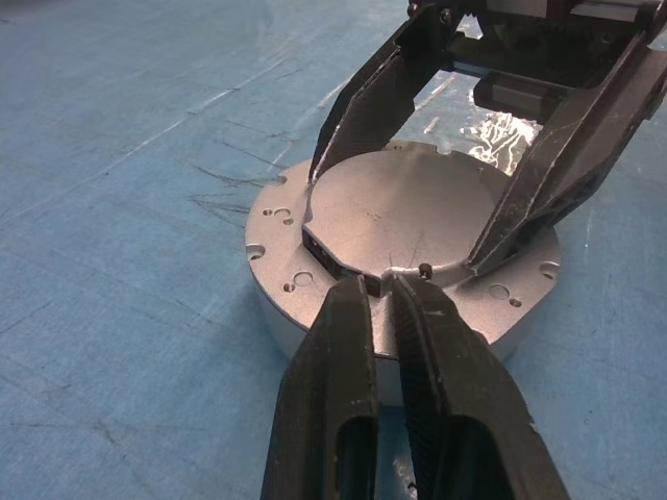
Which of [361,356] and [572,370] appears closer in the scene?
[361,356]

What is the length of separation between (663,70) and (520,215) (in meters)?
0.052

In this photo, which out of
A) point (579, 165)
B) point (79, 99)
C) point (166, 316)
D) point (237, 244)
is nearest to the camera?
point (579, 165)

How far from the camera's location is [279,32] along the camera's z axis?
0.328 m

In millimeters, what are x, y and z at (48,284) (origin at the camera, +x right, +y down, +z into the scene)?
(-108, 12, 153)

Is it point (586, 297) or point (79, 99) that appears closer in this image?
point (586, 297)

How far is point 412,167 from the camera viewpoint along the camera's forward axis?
5.02 inches

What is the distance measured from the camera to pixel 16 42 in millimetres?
320

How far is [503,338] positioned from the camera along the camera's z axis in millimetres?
97

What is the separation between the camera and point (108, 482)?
0.107 m

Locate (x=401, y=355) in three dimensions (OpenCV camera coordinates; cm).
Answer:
(1.5, 2.2, 8.8)

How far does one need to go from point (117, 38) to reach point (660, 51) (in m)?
0.361

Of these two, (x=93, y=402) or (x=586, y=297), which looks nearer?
(x=93, y=402)

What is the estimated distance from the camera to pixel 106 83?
0.267 meters

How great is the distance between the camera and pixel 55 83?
0.877 feet

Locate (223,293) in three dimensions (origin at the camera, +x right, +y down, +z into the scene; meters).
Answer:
(-0.040, 0.015, 0.149)

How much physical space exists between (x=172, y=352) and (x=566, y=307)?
0.454 ft

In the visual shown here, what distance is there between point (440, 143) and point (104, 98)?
0.208m

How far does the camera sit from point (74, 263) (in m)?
0.160

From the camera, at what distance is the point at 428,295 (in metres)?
0.088

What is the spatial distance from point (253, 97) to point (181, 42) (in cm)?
11.7

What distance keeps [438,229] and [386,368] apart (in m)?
0.039

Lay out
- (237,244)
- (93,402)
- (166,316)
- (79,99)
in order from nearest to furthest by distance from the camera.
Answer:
(93,402), (166,316), (237,244), (79,99)
